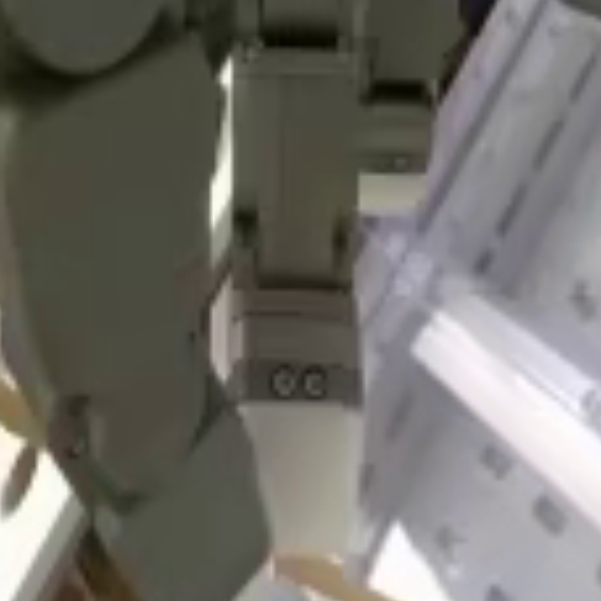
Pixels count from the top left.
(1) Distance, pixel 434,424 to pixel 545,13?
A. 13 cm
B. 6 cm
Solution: A. 13 cm
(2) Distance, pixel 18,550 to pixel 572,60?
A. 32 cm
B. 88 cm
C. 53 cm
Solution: C. 53 cm
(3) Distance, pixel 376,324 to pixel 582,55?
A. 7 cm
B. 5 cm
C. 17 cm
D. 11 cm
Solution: D. 11 cm
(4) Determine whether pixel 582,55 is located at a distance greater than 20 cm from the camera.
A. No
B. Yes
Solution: B. Yes
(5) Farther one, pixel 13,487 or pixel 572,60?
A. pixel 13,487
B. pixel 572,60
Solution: A. pixel 13,487
